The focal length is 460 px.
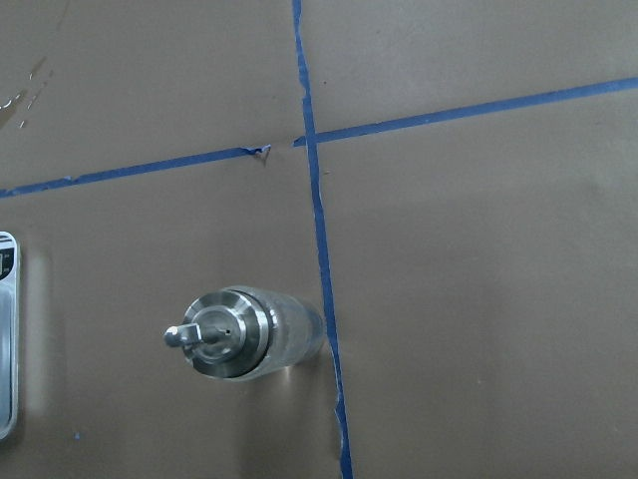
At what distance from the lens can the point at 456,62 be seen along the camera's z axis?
1.472 feet

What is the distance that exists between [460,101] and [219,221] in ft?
0.857

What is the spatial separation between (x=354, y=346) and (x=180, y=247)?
19.8 cm

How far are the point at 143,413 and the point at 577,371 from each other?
392 millimetres

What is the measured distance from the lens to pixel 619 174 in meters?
0.405

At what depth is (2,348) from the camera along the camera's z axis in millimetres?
459

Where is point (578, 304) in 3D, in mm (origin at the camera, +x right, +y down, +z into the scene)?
(220, 57, 393)

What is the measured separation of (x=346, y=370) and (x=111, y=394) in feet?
0.760

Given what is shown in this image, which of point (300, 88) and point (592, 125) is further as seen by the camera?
point (300, 88)

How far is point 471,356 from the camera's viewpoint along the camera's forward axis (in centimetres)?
40.0

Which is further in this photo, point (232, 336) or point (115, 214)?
point (115, 214)

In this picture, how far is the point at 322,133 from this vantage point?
460 mm

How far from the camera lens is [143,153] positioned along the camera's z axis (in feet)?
1.605

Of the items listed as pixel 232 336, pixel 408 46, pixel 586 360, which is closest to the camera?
pixel 232 336

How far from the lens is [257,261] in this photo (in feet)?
1.468

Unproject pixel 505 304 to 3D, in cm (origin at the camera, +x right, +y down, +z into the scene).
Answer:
(16.2, 5.8, 40.2)

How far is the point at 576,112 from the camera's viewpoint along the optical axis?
0.421m

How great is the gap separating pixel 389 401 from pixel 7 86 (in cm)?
54.9

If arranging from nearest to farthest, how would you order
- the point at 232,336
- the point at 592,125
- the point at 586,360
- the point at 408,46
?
the point at 232,336, the point at 586,360, the point at 592,125, the point at 408,46

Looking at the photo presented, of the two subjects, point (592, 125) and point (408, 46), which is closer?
point (592, 125)

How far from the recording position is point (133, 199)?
0.482 meters

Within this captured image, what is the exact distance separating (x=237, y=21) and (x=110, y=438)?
0.444 m

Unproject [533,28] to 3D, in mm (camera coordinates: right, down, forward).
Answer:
(205, -201, 441)
